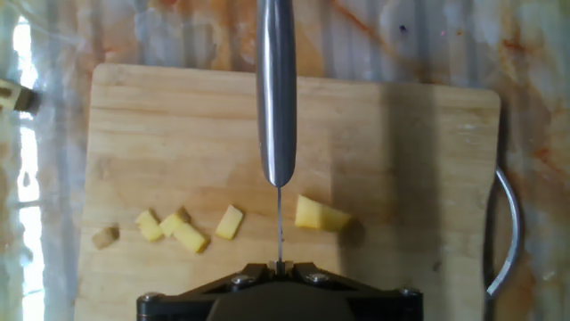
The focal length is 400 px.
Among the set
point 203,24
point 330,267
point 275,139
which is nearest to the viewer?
point 275,139

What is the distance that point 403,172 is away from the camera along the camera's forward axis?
32.2 centimetres

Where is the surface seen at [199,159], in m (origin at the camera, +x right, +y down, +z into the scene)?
(-0.072, 0.002, 0.326)

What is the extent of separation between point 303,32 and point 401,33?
83mm

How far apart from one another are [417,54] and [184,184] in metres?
0.221

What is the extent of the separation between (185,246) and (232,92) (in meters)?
0.130

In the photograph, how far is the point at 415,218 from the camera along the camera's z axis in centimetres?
32.1

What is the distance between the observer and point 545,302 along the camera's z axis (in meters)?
0.335

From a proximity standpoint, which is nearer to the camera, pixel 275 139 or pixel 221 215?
pixel 275 139

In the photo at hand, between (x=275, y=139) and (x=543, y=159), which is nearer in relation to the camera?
(x=275, y=139)

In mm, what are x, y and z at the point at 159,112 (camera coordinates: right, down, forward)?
(-104, -36, 328)

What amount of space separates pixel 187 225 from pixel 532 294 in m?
0.290

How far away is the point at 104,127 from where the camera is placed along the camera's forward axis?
0.329 meters

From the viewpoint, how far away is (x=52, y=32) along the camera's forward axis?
1.143 feet

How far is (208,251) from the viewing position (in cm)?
32.3

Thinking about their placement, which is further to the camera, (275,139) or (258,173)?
(258,173)

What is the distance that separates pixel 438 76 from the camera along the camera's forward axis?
13.36 inches

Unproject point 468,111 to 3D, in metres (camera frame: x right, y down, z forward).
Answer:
(0.145, -0.037, 0.323)

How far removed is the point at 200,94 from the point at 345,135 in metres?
0.122

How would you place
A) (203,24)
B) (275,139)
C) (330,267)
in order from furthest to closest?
(203,24) → (330,267) → (275,139)

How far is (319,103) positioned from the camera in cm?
32.5

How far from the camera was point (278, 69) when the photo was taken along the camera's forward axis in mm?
152

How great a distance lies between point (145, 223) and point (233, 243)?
73 mm
